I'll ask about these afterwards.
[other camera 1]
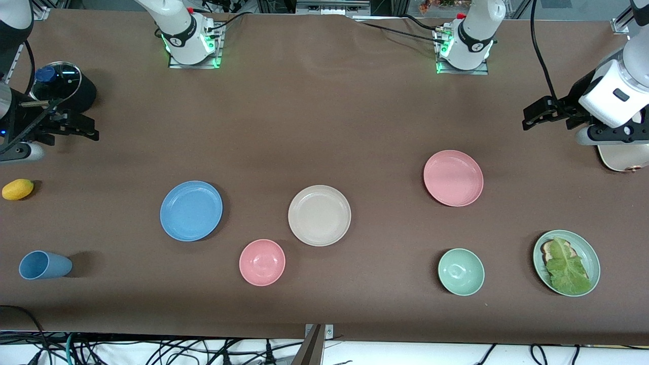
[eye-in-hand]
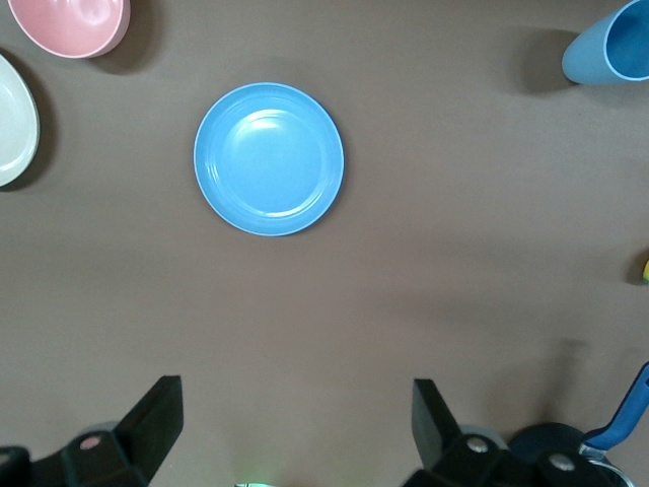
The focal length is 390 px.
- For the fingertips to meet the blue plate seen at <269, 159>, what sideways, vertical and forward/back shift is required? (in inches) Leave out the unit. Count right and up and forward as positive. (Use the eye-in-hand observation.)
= -2.5, +5.2, +15.2
